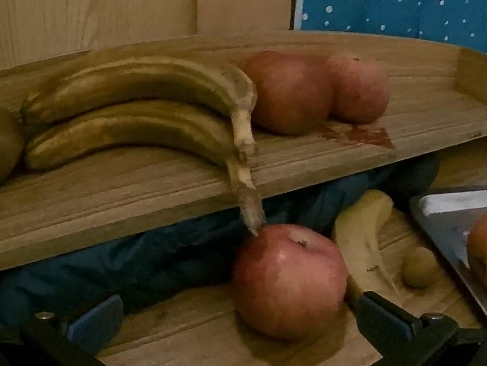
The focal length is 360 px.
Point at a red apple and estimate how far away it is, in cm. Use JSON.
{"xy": [290, 281], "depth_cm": 17.4}
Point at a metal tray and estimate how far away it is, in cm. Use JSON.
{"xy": [472, 203], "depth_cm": 31.1}
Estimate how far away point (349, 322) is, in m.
0.210
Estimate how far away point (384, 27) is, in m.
0.361
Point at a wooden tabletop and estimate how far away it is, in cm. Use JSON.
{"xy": [216, 351], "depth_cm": 19.2}
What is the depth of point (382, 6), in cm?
34.0
